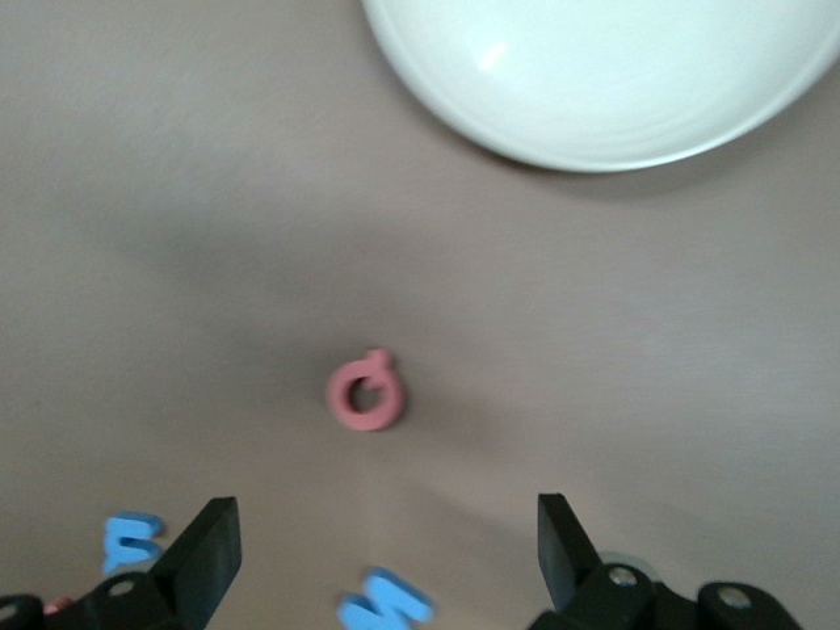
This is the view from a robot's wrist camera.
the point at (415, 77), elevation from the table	0.02 metres.
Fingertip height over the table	0.08 metres.
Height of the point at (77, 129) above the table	0.00 metres.
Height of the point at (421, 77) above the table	0.02 metres.
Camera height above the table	0.24 metres.
